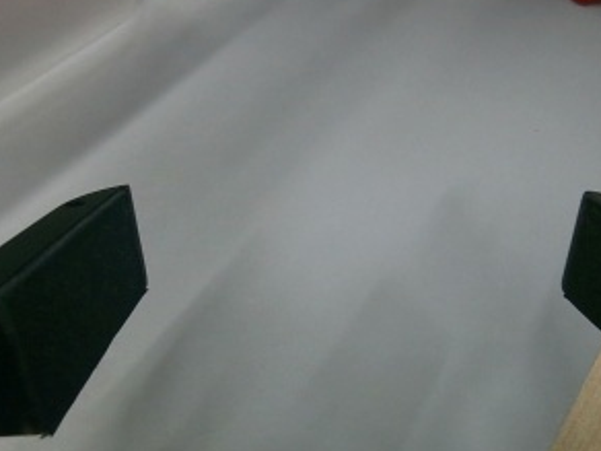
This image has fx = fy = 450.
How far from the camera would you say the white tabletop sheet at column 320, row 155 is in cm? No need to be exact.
Its depth is about 15 centimeters.

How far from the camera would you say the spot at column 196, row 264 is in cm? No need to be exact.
Its depth is about 13 centimeters.

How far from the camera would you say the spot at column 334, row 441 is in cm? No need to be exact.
Its depth is about 11 centimeters.

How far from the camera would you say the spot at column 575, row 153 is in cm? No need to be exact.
Its depth is about 15 centimeters.

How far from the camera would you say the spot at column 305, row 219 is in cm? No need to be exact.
Its depth is about 14 centimeters.

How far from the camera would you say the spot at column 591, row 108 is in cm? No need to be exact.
Its depth is about 16 centimeters.

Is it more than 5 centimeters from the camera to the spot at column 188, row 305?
Yes

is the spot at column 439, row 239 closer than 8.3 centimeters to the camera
No

